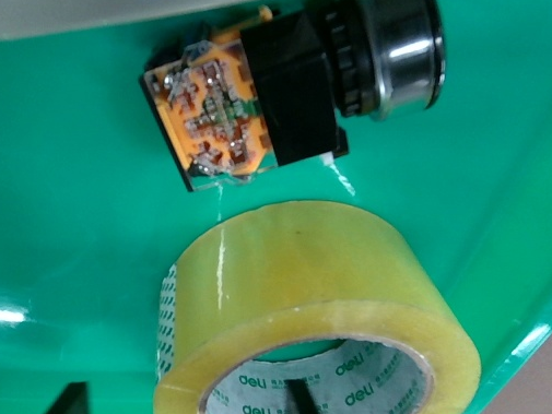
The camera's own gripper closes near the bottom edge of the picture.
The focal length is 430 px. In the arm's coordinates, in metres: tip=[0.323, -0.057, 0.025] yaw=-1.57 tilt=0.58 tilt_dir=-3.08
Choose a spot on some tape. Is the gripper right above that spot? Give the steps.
Tape: at (307, 291)
Where the gripper would land: (188, 396)
Gap right in the picture ≈ 0.037 m
Gap up in the picture ≈ 0.062 m
Picture right, in the arm's axes = (cos(yaw), sin(yaw)) = (cos(-1.57), sin(-1.57)) = (0.001, -1.000)
Picture up, in the arm's axes = (-sin(yaw), cos(yaw)) = (1.000, 0.001)
Move = gap right × picture right + gap up × picture up = 0.037 × (0.001, -1.000) + 0.062 × (1.000, 0.001) = (0.062, -0.037) m
Target = tip + move = (0.323, -0.057) + (0.062, -0.037) = (0.385, -0.094) m
Length of the move = √(0.062² + (-0.037)²) = 0.072 m
Lined up (within 0.02 m)? 0.072 ≥ 0.02, so no
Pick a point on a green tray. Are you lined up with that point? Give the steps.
Green tray: at (26, 199)
Where the gripper would land: (188, 396)
Gap right in the picture ≈ -0.049 m
Gap up in the picture ≈ 0.074 m
Picture right, in the arm's axes = (cos(yaw), sin(yaw)) = (cos(-1.57), sin(-1.57)) = (0.001, -1.000)
Picture up, in the arm's axes = (-sin(yaw), cos(yaw)) = (1.000, 0.001)
Move = gap right × picture right + gap up × picture up = -0.049 × (0.001, -1.000) + 0.074 × (1.000, 0.001) = (0.074, 0.049) m
Target = tip + move = (0.323, -0.057) + (0.074, 0.049) = (0.397, -0.008) m
Length of the move = √(0.074² + 0.049²) = 0.089 m
Lined up (within 0.02 m)? 0.089 ≥ 0.02, so no
